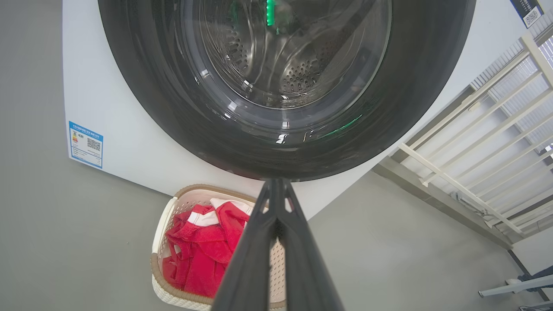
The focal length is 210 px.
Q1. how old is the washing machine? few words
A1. Can't tell from the photo

Q2. Need the farther of the white railing near (458, 188) and the washing machine near (130, 142) from the camera.
A2. white railing

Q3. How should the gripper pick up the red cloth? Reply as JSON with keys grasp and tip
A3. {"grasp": "pinch a loose fold from above", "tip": "lift slowly so it doesn't snag on the basket rim"}

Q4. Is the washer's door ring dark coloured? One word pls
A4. Yes

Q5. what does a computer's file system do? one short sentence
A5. It organizes how data is stored and retrieved on a drive.

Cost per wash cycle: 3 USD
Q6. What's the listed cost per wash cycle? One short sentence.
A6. The listed cost is 3 USD per wash cycle.

